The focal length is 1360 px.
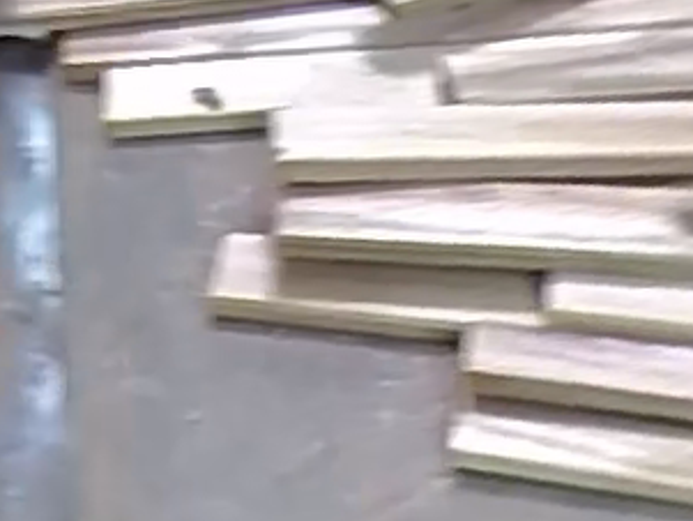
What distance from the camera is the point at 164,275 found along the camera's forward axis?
0.744 meters

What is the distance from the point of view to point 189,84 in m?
0.817

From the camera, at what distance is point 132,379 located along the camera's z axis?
2.319ft

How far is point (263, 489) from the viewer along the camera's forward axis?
0.664 m

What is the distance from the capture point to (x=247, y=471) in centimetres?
67.0

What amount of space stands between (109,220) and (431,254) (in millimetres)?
190

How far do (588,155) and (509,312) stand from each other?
0.331 ft

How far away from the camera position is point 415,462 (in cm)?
66.6

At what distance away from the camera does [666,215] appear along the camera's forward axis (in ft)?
2.343

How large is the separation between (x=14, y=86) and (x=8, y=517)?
28.9cm

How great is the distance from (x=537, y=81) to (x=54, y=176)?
284mm

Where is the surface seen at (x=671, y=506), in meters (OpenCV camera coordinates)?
(0.149, 0.112, 0.651)

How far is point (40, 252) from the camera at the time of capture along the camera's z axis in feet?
2.478

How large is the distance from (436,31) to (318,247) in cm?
20.2

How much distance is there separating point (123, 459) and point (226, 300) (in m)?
0.101

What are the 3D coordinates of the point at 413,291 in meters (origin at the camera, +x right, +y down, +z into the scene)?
(0.034, 0.015, 0.712)

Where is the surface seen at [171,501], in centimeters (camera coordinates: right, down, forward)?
(-8.4, 11.4, 66.0)

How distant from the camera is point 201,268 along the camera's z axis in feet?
2.448
